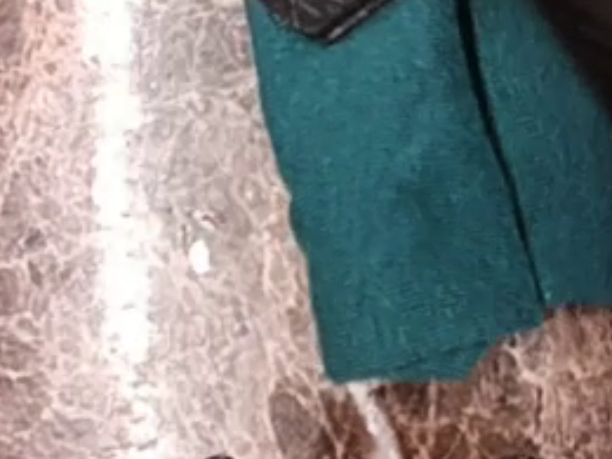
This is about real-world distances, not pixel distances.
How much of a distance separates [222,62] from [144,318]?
44 mm

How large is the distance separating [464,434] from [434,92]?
54 millimetres

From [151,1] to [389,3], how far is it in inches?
1.83

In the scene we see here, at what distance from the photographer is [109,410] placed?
5.05 inches

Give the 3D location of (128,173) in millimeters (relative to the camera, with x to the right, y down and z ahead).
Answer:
(-29, -9, 131)

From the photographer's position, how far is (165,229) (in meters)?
0.130

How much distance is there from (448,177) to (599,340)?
1.61 inches

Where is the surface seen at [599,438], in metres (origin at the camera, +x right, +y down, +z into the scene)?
(0.047, 0.034, 0.122)

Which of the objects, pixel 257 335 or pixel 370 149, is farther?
pixel 257 335

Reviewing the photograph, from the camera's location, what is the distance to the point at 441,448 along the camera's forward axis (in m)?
0.124

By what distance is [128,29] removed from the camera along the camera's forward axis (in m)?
0.133

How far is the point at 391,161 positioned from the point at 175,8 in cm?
5.1

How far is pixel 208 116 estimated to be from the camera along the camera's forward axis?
0.429 ft

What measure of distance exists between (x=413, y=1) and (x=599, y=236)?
0.047 meters

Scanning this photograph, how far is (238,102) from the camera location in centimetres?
13.0

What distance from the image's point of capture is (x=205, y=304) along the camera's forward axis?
12.8cm

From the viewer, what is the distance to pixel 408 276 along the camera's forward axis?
10.4 centimetres

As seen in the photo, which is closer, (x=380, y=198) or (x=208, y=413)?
(x=380, y=198)

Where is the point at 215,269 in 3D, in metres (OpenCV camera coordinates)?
(-0.015, 0.006, 0.129)

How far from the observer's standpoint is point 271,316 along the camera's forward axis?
0.419ft
